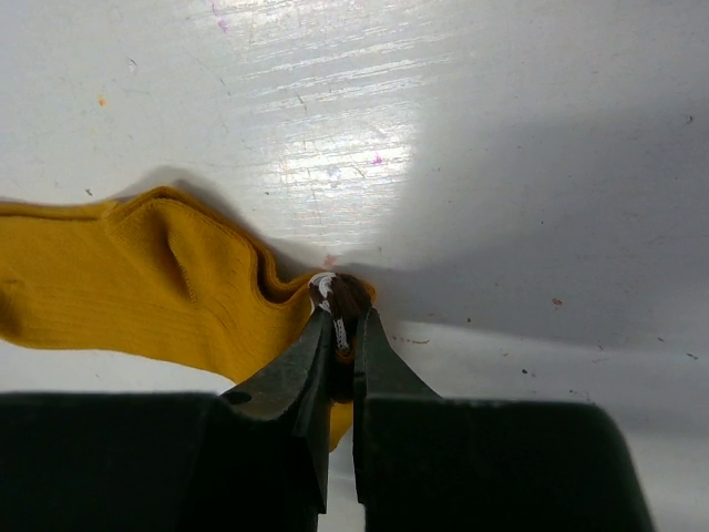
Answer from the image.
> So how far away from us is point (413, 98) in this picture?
Point (413, 98) sits about 0.110 m away.
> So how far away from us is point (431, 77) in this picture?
Point (431, 77) sits about 0.106 m away.
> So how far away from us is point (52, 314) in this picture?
Point (52, 314) sits about 0.223 m away.
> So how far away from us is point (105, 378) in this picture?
Point (105, 378) sits about 0.261 m away.
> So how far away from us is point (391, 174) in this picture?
Point (391, 174) sits about 0.124 m away.
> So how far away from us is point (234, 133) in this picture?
Point (234, 133) sits about 0.133 m away.
